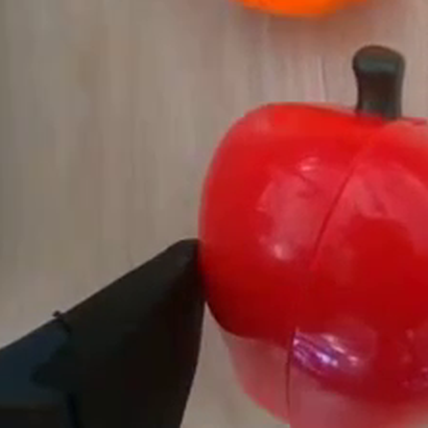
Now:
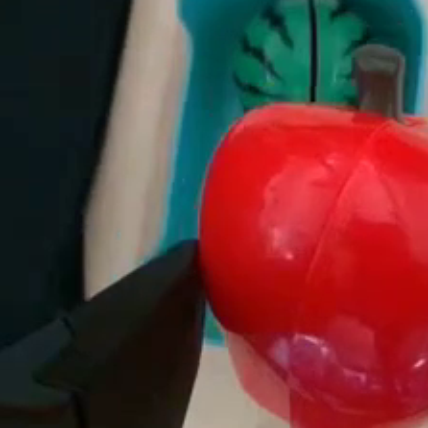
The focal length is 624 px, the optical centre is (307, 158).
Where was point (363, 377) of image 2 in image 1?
moved
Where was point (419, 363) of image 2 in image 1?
moved
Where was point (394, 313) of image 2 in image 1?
moved
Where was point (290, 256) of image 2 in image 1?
moved
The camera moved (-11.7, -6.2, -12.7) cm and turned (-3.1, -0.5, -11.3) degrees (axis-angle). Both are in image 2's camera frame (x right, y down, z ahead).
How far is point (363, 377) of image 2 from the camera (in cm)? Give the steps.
In image 1: it moved, so can't triangulate
Depth by eye ≈ 7.8 cm
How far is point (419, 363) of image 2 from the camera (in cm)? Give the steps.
In image 1: it moved, so can't triangulate
Depth by eye ≈ 7.7 cm
